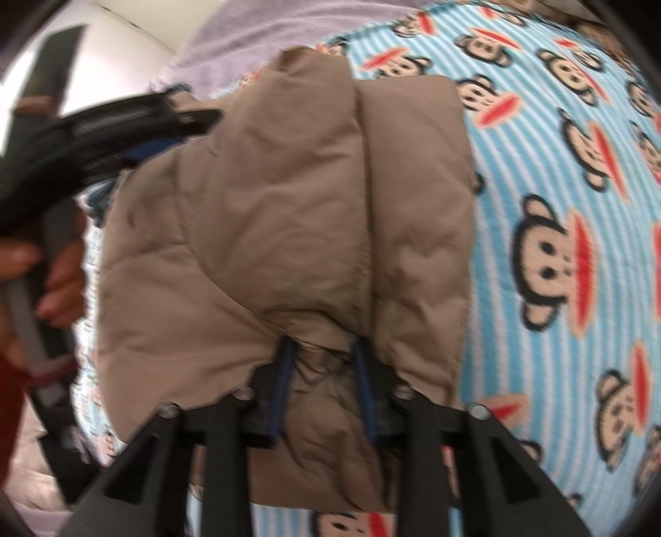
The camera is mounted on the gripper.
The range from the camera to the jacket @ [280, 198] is 103 millimetres.
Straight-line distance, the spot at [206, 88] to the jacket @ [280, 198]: 562 millimetres.
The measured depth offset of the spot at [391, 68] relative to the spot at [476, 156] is 60 millimetres.
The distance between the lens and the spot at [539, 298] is 108 millimetres.
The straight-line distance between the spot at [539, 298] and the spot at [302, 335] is 135 millimetres.
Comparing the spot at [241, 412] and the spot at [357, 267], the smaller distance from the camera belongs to the spot at [241, 412].
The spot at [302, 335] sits 112 millimetres from the camera.
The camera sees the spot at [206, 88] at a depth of 405 millimetres.
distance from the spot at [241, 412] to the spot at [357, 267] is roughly 73 millimetres
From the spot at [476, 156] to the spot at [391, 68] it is 164 millimetres.
